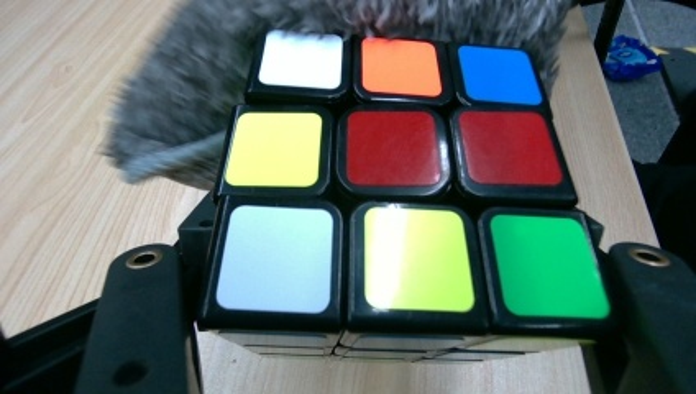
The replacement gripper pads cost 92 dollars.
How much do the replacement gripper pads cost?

The replacement gripper pads cost 92 dollars.

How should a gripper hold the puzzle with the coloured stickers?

Grip it firmly but gently on two opposite sides, so that it doesn't slip or twist its layers.

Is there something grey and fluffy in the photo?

Yes, a grey, fluffy item is lying on the table.

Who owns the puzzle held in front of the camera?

The photo can't show who owns it, so I can't tell.

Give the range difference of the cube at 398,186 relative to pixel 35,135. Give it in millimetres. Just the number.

-189

